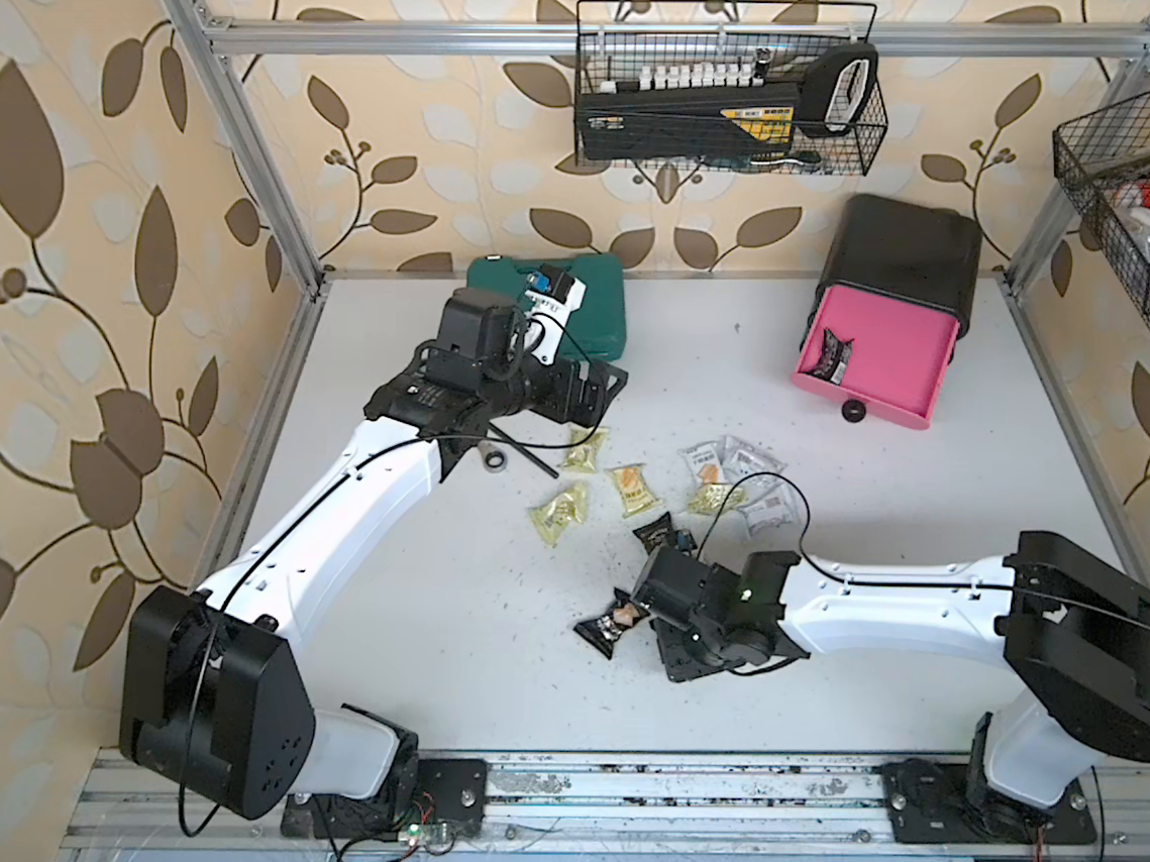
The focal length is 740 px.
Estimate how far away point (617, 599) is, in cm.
86.8
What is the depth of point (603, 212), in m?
1.168
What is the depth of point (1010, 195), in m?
1.132
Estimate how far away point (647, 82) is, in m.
0.847
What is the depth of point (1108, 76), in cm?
98.8
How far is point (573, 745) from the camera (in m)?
0.793
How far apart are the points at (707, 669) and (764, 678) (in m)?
0.125
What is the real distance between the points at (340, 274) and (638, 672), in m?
0.824
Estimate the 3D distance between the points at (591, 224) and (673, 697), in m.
0.701
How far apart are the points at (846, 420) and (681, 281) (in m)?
0.417
